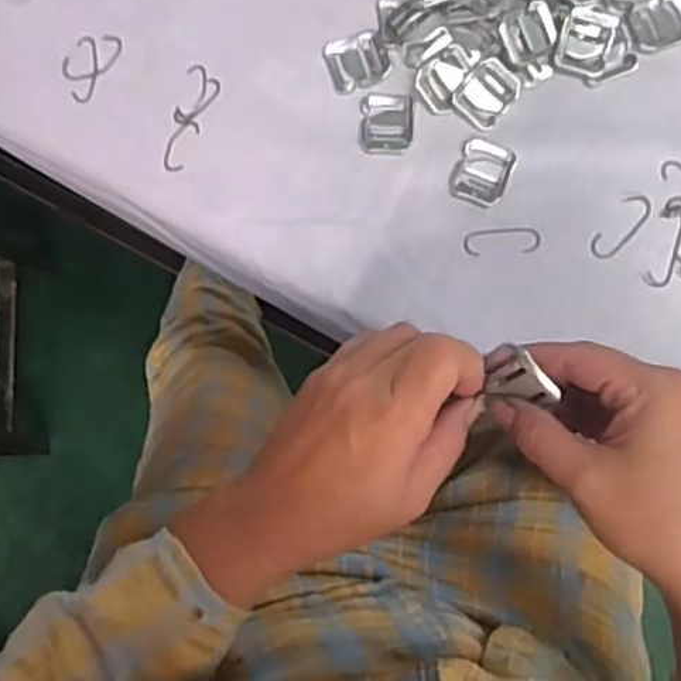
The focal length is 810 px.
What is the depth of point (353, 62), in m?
0.472
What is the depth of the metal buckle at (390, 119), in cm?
47.1
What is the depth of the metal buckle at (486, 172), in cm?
46.5
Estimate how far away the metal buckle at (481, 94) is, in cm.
46.7
